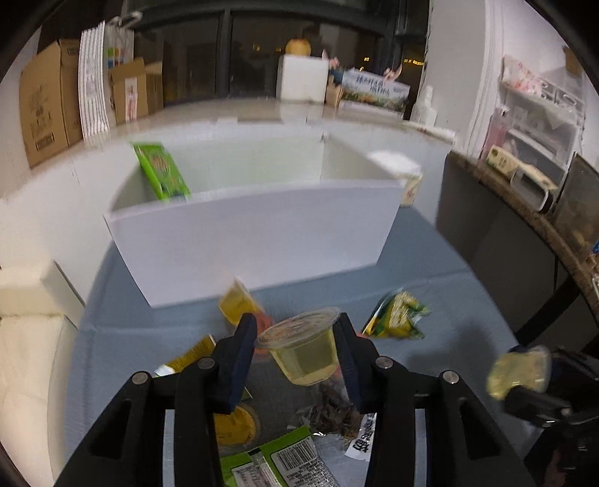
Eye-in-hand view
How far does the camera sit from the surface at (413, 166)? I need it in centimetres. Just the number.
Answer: 36.0
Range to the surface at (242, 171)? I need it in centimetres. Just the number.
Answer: 34.5
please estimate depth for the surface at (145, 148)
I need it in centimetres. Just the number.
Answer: 21.6
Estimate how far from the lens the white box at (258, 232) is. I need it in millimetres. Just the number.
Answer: 194
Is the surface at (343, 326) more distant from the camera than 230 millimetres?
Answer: No.
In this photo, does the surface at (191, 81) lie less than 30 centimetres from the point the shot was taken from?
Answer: No.
